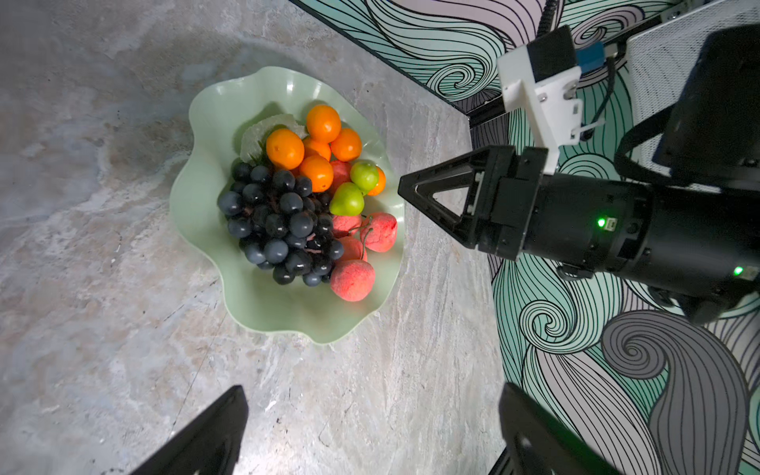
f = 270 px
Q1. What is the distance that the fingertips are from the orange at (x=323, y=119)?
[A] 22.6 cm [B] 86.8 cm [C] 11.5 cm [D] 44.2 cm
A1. A

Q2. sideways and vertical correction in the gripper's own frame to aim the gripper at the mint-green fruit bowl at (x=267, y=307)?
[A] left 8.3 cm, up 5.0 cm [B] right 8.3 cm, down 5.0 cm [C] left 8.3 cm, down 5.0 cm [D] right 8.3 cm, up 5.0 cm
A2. C

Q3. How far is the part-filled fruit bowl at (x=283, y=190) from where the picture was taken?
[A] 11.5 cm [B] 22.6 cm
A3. B

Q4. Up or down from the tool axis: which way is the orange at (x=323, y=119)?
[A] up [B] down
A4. A

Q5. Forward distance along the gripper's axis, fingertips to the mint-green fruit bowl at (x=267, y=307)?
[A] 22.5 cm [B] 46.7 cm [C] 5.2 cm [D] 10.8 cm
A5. D

